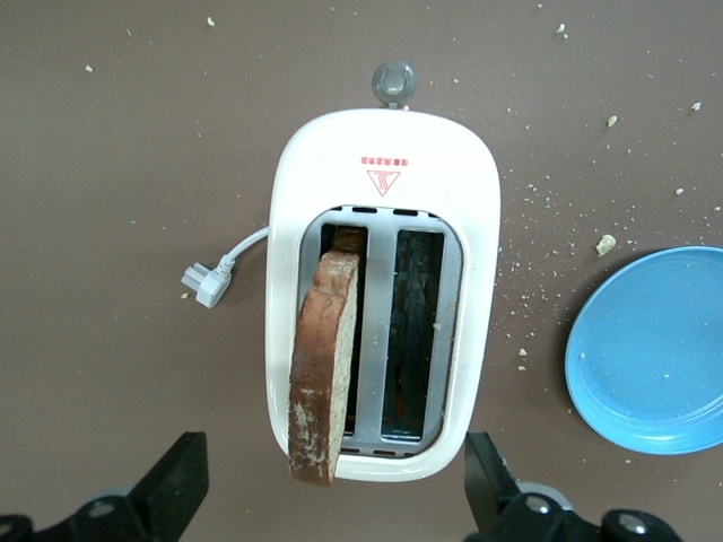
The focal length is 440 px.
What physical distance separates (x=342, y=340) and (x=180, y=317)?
276mm

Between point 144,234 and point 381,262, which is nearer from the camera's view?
point 381,262

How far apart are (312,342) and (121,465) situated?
412 mm

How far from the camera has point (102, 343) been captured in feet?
1.426

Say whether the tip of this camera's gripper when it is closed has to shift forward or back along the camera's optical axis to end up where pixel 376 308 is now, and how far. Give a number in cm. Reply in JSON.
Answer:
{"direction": "forward", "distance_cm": 8.5}

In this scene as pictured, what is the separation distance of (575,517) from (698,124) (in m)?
0.394

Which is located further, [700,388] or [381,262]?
[700,388]

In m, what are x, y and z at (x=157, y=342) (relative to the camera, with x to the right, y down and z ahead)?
(-0.206, 0.066, 0.432)

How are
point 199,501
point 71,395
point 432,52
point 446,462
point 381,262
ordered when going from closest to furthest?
point 199,501, point 381,262, point 446,462, point 432,52, point 71,395

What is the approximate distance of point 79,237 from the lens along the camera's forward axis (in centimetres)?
41.0

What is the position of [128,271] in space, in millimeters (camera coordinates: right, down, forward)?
(-226, -4, 416)

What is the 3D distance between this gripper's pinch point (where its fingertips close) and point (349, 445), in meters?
0.112

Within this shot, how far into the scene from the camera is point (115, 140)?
0.388 metres

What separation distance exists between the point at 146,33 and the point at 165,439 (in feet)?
1.277

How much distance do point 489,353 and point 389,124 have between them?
0.887 ft

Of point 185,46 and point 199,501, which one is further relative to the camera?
point 185,46

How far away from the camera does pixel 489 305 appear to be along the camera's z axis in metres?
0.248

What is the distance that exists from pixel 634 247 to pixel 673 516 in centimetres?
29.4

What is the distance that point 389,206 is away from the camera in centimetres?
23.2

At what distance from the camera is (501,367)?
16.66 inches

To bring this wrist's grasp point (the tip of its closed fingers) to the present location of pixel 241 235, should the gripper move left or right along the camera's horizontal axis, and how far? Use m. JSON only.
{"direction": "left", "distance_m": 0.104}

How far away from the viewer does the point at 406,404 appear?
0.899ft

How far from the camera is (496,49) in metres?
0.360

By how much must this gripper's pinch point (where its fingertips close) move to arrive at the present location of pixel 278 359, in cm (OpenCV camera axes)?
(-4.1, -1.3, 9.3)

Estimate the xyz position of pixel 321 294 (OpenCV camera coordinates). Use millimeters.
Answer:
(-20, 8, 199)

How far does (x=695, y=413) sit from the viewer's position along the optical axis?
16.44 inches

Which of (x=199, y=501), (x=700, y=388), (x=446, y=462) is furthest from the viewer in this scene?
(x=700, y=388)
